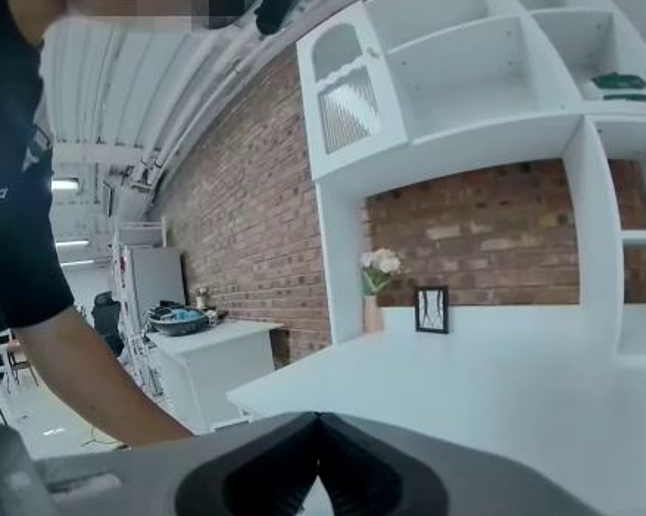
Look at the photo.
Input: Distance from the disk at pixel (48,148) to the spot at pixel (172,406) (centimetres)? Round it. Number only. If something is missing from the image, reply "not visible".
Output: not visible
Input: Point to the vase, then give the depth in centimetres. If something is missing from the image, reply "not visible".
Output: (374,310), 78cm
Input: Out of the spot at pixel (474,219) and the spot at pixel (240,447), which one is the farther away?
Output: spot at pixel (474,219)
